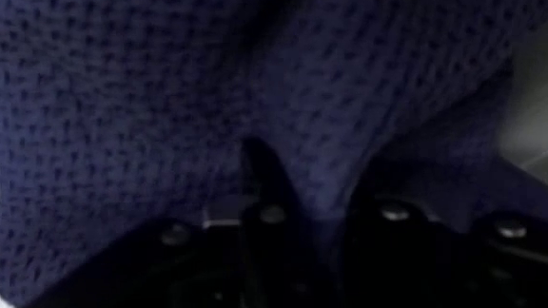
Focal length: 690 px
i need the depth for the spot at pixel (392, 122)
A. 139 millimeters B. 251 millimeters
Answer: A. 139 millimeters
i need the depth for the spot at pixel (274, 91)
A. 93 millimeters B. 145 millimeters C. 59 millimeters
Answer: B. 145 millimeters
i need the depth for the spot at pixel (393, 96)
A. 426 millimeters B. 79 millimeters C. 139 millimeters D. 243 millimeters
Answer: C. 139 millimeters
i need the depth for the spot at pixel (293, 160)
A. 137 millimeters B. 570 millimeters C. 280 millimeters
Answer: A. 137 millimeters
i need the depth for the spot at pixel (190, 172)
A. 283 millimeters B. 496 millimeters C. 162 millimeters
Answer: C. 162 millimeters
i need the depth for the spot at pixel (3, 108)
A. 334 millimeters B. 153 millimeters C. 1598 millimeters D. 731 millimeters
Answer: B. 153 millimeters
